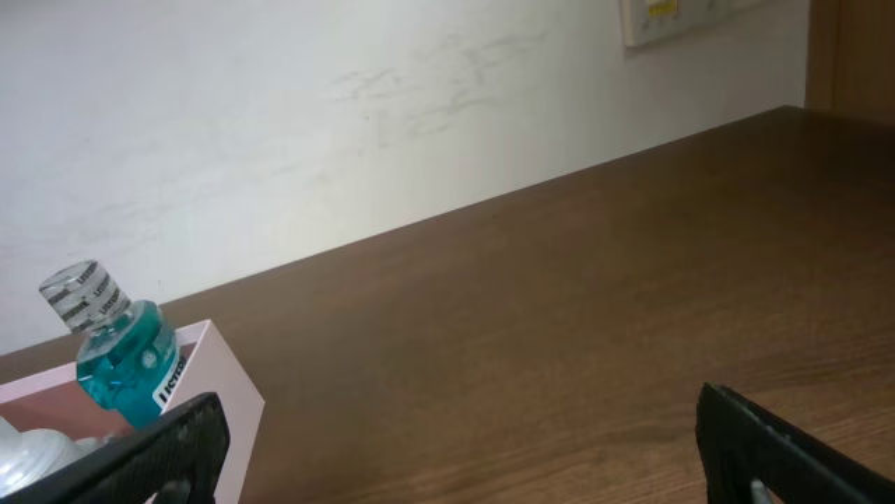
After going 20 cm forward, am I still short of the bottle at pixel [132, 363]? No
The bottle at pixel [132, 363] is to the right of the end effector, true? No
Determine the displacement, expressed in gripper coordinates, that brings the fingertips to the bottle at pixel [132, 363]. Left 18.3 cm, down 9.8 cm and forward 13.9 cm
